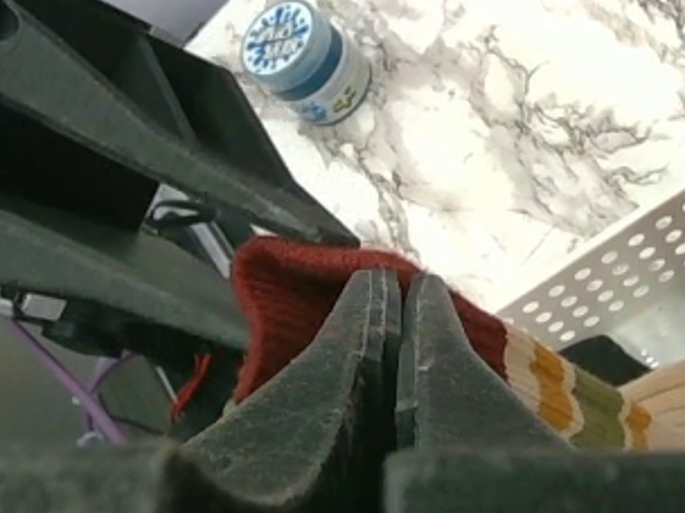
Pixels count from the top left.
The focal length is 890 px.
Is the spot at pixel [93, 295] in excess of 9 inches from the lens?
no
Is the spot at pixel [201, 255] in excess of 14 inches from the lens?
yes
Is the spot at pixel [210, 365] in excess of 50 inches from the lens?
no
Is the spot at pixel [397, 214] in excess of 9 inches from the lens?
yes
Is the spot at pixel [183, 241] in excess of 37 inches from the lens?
no
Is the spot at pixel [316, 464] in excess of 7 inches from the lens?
no
